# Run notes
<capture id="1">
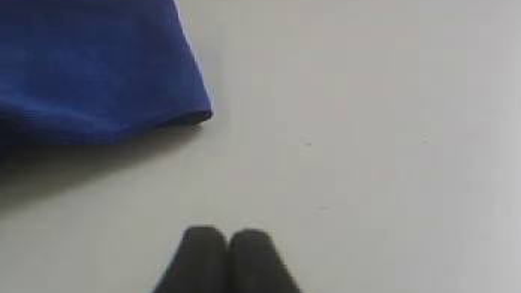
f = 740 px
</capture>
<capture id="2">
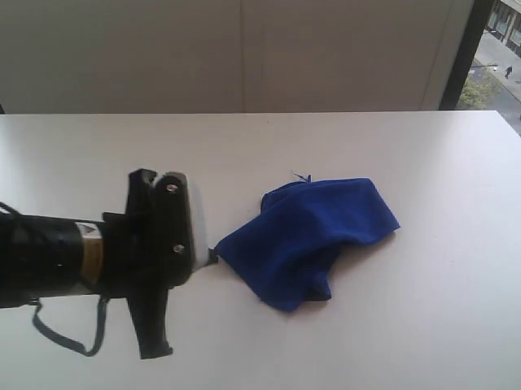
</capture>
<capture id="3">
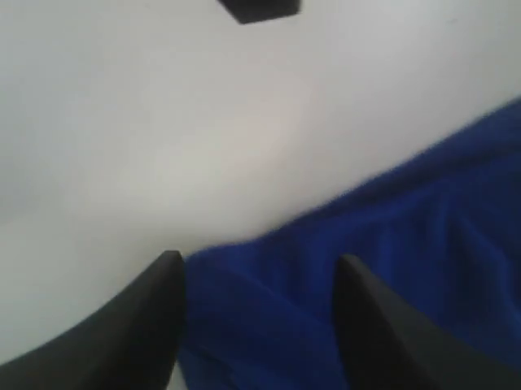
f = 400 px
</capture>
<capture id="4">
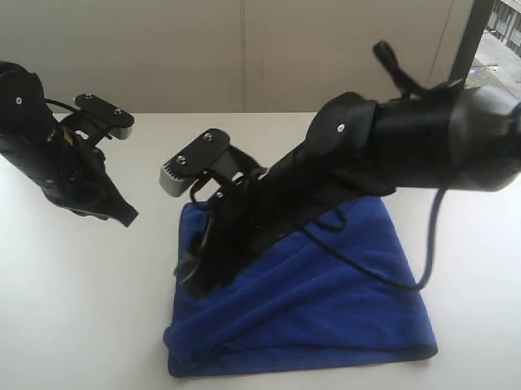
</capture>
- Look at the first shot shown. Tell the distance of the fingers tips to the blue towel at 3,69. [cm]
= 28.3
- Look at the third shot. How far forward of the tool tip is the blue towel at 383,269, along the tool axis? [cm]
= 10.2
